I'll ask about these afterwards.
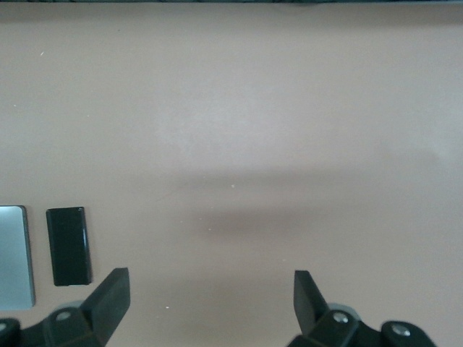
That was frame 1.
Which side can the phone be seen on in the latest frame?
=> left
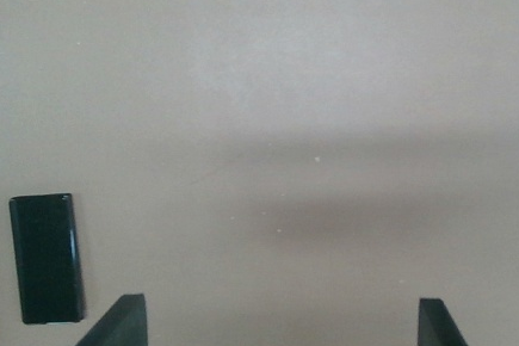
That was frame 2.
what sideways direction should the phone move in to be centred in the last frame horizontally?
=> right
